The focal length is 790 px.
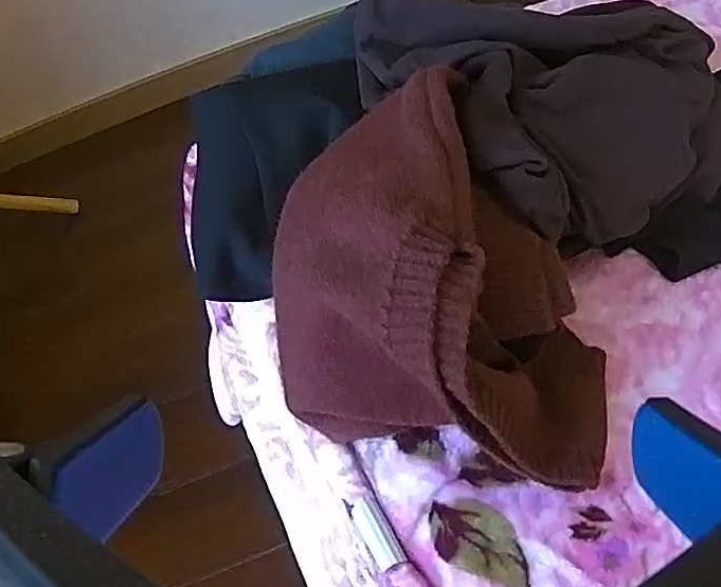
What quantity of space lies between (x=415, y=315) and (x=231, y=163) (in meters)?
0.211

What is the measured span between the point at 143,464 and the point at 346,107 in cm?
43.5

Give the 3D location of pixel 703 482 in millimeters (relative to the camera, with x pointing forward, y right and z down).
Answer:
(109, 51, 30)

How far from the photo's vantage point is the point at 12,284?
51.93 inches

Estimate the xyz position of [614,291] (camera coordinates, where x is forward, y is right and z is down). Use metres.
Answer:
(0.562, 0.187, 0.001)

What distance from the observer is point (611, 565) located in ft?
1.455

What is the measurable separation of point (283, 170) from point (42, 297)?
923mm

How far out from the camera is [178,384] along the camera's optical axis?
1188 millimetres

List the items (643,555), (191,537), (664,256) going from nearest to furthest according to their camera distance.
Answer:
(643,555)
(664,256)
(191,537)

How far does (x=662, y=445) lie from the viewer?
0.411 ft

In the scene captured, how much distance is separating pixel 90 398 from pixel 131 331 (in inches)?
5.44

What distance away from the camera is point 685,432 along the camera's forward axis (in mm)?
117

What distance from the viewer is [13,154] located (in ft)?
4.944

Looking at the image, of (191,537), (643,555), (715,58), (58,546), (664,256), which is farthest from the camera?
(191,537)

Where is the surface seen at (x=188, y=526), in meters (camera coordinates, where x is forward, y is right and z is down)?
(1.051, -0.240, 0.326)

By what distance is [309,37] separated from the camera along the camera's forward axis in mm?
579

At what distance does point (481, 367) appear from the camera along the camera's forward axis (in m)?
0.433

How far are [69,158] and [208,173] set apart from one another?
3.627ft

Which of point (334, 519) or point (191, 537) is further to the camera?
point (191, 537)

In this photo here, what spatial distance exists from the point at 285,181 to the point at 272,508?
653 millimetres

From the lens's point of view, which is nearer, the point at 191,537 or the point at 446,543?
the point at 446,543

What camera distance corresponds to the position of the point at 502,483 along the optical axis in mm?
482

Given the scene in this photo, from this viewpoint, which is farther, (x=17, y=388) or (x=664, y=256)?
(x=17, y=388)
